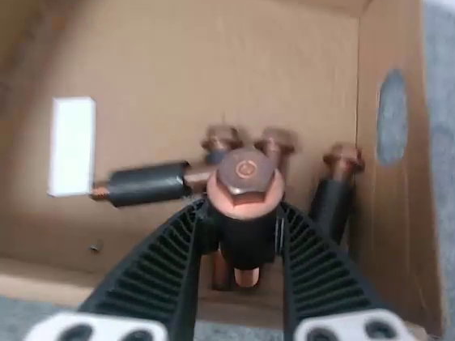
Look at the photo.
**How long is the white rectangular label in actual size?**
Around 5.8 centimeters

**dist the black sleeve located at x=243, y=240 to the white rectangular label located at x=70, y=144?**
Around 13.7 centimeters

